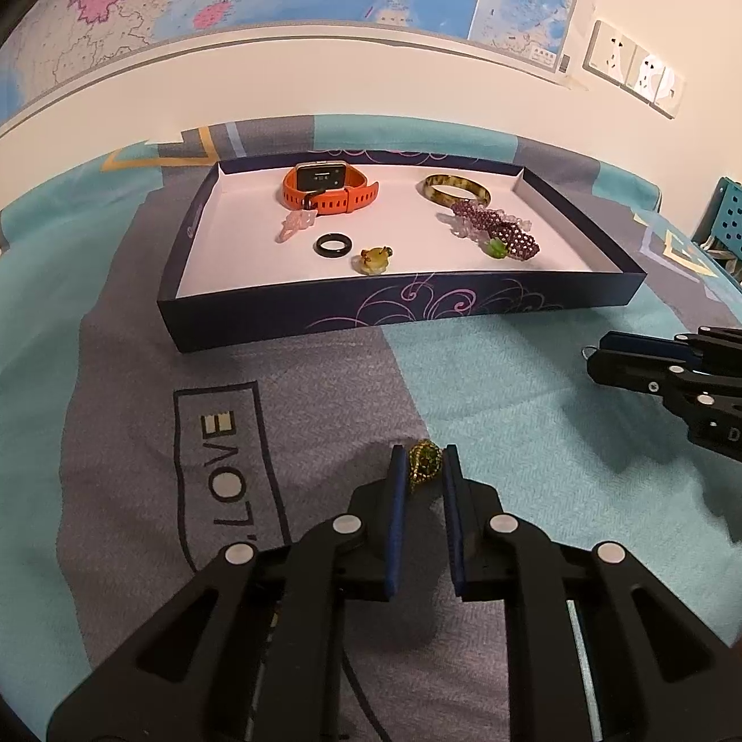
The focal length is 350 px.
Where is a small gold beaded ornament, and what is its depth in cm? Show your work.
Pixel: (423, 454)
Edge pixels: (423, 439), (426, 481)
Apparent size = √((426 − 423)² + (481 − 439)²) = 42 px
Real size ≈ 1.6 cm
Depth = focal length × real size / apparent size = 350 × 1.6 / 42 = 13.3 cm
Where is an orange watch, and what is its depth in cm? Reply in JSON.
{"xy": [315, 181], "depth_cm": 24.5}
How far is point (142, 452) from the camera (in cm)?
10.4
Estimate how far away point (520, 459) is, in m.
0.139
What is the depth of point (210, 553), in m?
0.090
